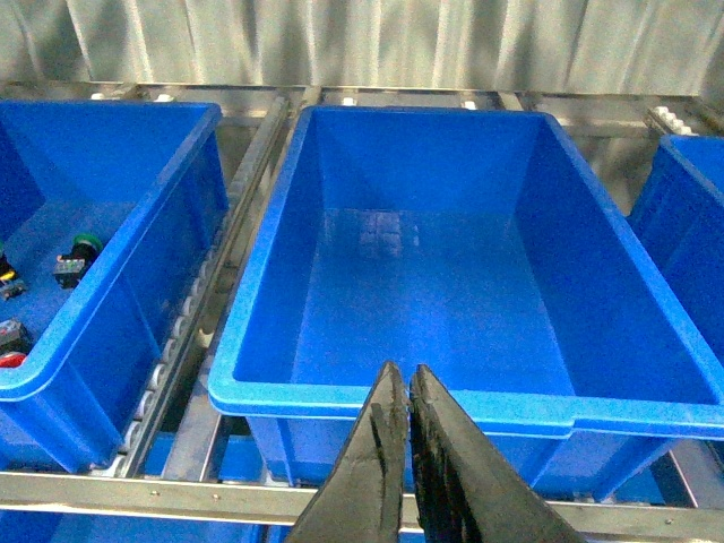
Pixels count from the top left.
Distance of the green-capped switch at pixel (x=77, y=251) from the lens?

approximately 0.611 m

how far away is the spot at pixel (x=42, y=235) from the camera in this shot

approximately 0.674 m

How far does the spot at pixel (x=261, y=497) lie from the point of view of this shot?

approximately 0.398 m

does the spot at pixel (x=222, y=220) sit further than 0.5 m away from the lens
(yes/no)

yes

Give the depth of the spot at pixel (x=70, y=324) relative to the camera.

approximately 0.330 m

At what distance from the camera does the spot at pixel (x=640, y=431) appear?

approximately 0.286 m

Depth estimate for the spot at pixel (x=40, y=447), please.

approximately 0.380 m

